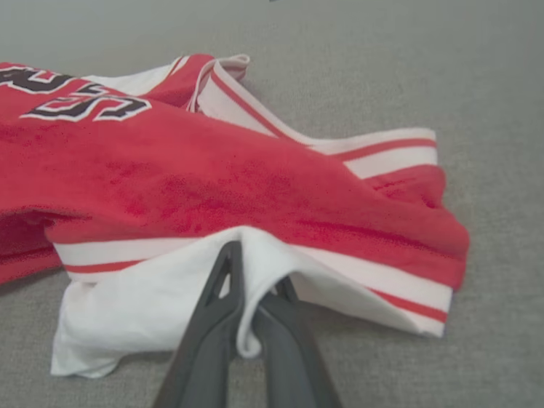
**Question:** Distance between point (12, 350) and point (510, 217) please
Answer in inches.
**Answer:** It's about 8.0 in.

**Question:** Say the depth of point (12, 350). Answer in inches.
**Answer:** Point (12, 350) sits about 5.6 in away.

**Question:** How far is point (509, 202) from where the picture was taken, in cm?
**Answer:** Its depth is about 13.2 cm.

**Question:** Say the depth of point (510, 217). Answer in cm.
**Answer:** Looks like 12.9 cm.

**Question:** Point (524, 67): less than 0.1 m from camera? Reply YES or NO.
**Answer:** NO.

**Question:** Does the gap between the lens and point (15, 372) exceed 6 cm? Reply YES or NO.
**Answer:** YES.

